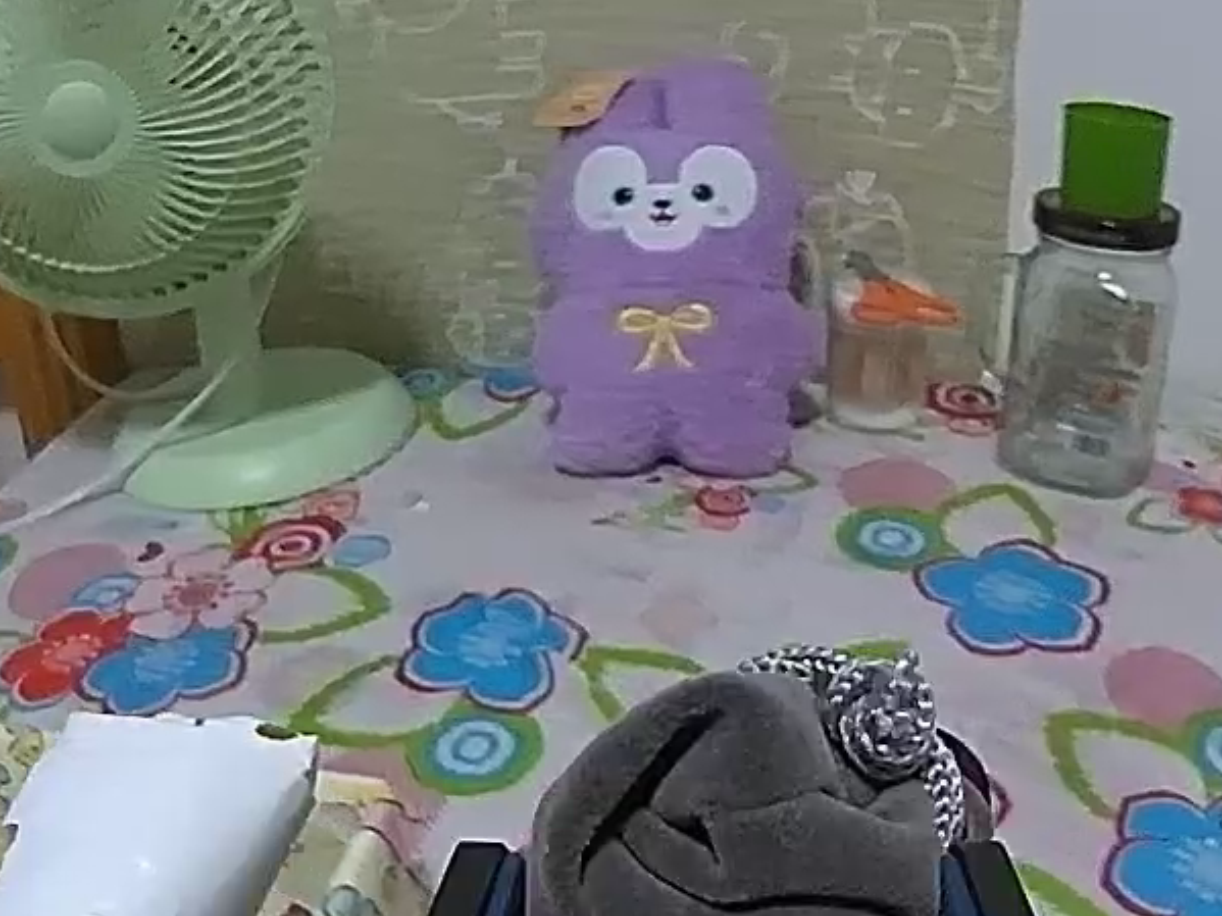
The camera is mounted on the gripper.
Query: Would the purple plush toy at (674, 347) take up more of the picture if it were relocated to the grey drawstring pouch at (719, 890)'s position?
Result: Yes
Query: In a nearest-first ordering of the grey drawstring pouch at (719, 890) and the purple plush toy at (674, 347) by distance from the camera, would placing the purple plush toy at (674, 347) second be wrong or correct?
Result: Correct
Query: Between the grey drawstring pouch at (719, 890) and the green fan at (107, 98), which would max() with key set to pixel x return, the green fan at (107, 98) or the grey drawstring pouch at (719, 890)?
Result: The grey drawstring pouch
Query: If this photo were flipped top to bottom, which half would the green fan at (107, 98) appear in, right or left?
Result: Left
